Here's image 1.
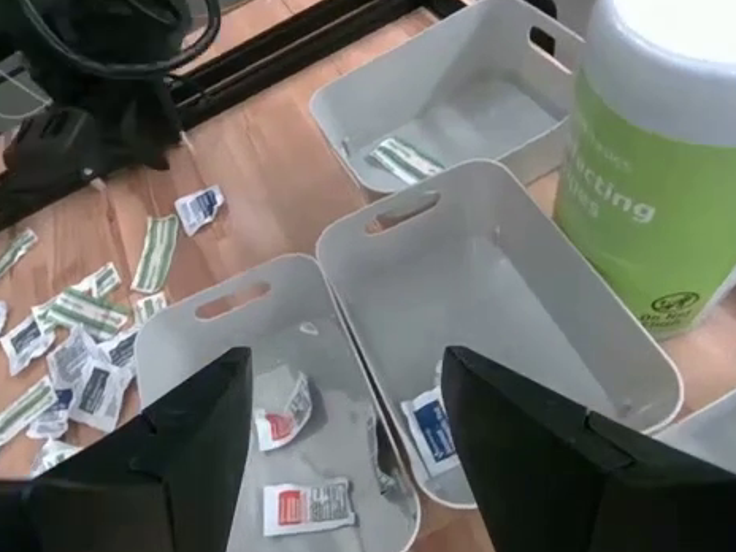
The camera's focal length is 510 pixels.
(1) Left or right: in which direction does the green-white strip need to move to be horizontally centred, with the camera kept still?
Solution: Right.
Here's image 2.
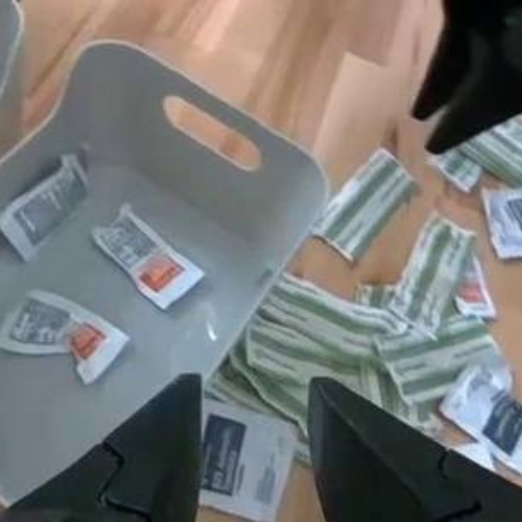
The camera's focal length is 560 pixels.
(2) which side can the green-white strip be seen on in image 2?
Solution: Right.
